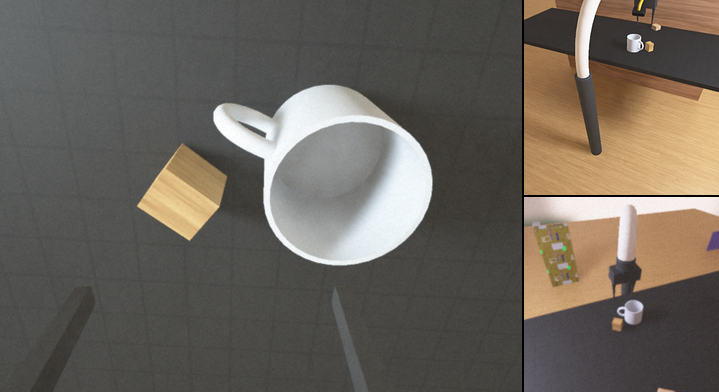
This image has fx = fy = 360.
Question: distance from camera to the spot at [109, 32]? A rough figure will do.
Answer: Somewhere near 23cm.

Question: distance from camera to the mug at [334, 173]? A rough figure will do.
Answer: Somewhere near 26cm.

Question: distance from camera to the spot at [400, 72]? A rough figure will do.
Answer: Somewhere near 23cm.

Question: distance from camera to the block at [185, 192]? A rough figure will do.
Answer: Somewhere near 22cm.

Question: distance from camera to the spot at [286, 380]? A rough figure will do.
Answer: Somewhere near 37cm.

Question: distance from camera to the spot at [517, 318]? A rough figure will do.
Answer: Somewhere near 33cm.

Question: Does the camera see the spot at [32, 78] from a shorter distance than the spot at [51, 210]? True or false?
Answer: true

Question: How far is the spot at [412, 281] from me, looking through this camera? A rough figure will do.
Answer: Close to 31cm.

